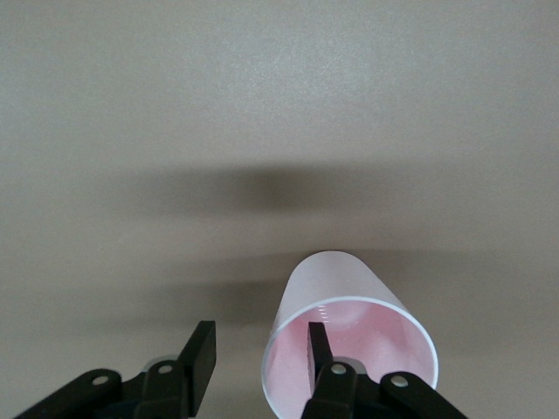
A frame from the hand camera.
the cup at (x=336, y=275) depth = 174 millimetres
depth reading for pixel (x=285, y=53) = 191 millimetres
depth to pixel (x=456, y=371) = 242 millimetres
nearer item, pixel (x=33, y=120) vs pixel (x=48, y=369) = pixel (x=33, y=120)
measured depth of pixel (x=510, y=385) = 244 millimetres
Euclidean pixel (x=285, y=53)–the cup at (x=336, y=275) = 126 millimetres
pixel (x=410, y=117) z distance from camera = 198 millimetres
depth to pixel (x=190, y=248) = 223 millimetres
